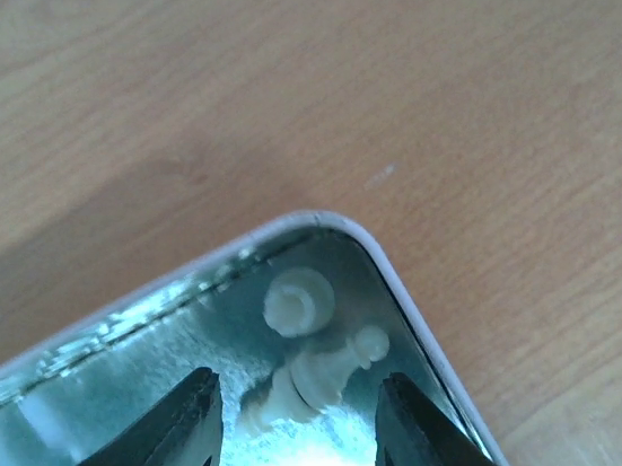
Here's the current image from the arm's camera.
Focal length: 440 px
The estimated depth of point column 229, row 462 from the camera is 0.12 m.
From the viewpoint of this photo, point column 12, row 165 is 0.14 m away.
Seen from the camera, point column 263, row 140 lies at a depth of 0.13 m.
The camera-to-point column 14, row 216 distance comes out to 0.14 m.
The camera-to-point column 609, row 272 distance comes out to 0.12 m.
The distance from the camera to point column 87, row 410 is 0.13 m.
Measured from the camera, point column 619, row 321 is 0.12 m away.
